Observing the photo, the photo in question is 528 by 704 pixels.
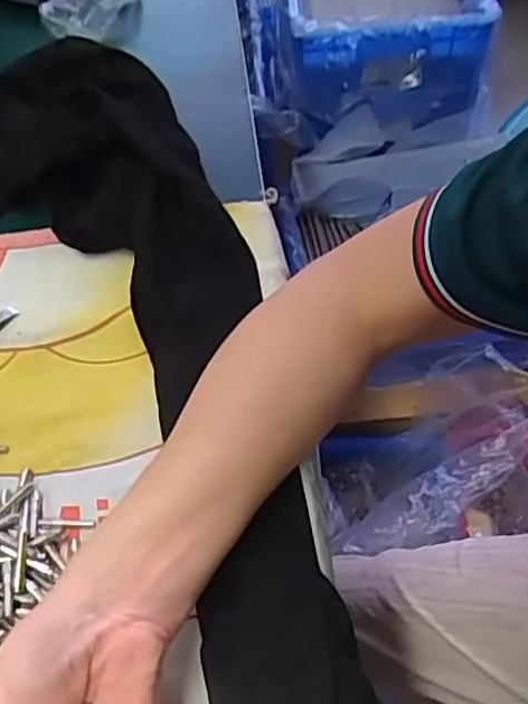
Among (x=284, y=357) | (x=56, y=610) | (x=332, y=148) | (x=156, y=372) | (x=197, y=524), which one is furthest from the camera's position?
(x=332, y=148)

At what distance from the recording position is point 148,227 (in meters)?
0.43

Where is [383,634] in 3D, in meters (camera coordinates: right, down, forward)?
(0.106, 0.251, 0.563)

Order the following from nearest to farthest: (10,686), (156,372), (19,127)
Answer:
1. (10,686)
2. (156,372)
3. (19,127)

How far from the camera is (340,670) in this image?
284mm

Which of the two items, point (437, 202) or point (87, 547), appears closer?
point (87, 547)

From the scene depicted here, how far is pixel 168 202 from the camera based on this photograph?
1.435 ft

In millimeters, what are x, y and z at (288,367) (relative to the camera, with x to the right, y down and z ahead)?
(12, 8, 311)

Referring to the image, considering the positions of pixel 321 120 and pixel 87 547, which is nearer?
pixel 87 547

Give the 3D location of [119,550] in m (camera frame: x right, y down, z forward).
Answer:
(-0.061, 0.083, 0.271)

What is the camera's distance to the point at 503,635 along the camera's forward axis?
1.649 ft

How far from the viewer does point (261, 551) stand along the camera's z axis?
12.67 inches

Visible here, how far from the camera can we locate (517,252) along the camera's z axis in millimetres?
257

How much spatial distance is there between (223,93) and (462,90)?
60.0 cm

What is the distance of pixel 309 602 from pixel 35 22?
577 millimetres

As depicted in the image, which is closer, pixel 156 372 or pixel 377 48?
pixel 156 372

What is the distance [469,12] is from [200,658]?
92.6 cm

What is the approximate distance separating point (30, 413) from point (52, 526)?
0.07 metres

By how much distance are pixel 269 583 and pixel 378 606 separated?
0.30 meters

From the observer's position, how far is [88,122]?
471mm

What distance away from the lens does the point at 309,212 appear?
1087 mm

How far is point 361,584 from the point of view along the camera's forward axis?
59.7cm

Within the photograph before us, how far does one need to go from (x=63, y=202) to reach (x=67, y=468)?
0.640ft
